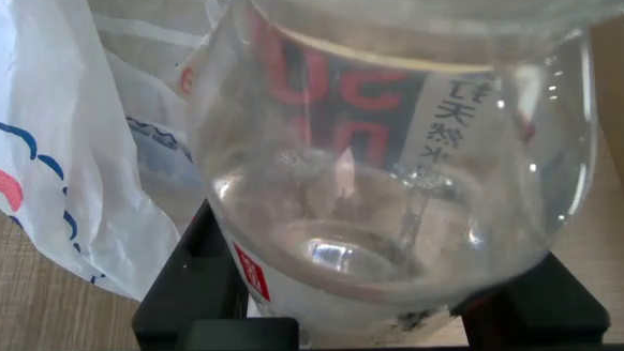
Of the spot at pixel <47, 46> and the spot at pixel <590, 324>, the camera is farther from the spot at pixel <47, 46>.
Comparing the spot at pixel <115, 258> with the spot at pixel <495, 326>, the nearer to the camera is the spot at pixel <495, 326>.
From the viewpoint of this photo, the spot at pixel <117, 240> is 5.6 inches away.
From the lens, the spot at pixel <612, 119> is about 9.0 inches away.
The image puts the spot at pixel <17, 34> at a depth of 4.0 inches.
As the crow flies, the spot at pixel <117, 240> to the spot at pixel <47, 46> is 3.0 inches.
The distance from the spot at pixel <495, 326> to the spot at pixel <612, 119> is 9.1 inches.
